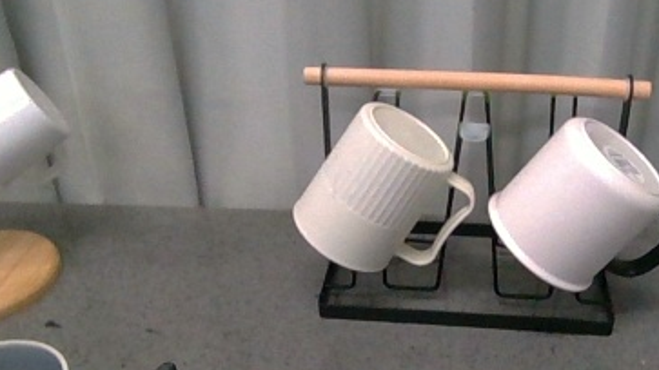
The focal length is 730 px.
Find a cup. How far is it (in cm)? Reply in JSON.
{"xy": [358, 211], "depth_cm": 49.2}
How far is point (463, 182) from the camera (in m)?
0.508
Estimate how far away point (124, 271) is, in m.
0.615
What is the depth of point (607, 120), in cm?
55.1
